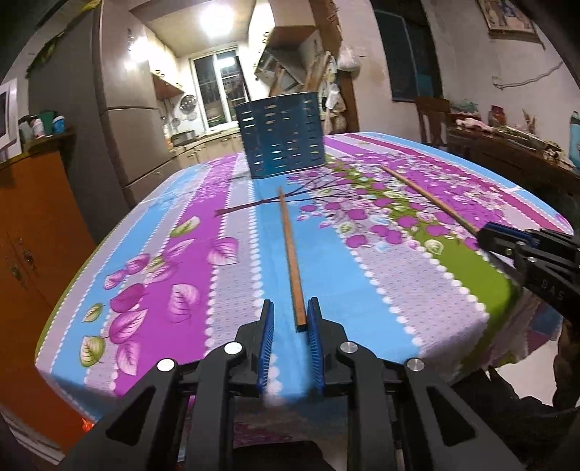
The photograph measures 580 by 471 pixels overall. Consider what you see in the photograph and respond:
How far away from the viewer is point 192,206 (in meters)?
0.338

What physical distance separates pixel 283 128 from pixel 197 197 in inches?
7.78

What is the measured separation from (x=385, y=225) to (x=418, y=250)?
0.047 metres

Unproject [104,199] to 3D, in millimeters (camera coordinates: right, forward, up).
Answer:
(-804, 705, 207)

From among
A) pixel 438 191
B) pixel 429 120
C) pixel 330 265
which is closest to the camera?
pixel 330 265

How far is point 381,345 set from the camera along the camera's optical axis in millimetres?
105

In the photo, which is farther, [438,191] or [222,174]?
[222,174]

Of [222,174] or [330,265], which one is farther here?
[222,174]

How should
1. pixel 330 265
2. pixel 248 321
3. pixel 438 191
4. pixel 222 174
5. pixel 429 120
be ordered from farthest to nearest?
pixel 429 120 → pixel 222 174 → pixel 438 191 → pixel 330 265 → pixel 248 321

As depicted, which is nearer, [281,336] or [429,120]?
[281,336]

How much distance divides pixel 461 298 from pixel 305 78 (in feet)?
8.397

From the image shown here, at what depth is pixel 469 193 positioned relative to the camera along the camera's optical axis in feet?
0.747

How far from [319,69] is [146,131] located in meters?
1.617

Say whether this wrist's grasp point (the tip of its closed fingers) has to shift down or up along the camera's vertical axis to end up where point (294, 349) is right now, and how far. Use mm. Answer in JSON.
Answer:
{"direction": "down", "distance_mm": 22}

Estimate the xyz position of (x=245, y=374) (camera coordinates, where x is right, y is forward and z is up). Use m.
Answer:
(-0.015, 0.067, -0.044)

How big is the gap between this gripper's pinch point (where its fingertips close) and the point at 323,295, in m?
0.026

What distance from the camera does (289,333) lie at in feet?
0.406

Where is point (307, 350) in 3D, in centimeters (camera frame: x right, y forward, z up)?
(1.0, 11.2, -5.6)

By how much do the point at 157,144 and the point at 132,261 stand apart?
109.5cm

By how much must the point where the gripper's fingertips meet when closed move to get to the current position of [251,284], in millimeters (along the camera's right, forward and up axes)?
(-29, 35, 7)

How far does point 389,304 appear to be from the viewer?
4.95 inches

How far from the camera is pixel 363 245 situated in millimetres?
179

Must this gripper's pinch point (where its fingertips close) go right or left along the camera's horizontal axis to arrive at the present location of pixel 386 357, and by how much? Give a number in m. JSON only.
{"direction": "right", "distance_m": 0.051}

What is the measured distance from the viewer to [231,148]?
112.46 inches

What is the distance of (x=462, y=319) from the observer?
10.0 centimetres

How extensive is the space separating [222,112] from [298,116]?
348.6 centimetres

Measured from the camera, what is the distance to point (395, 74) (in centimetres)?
129.0
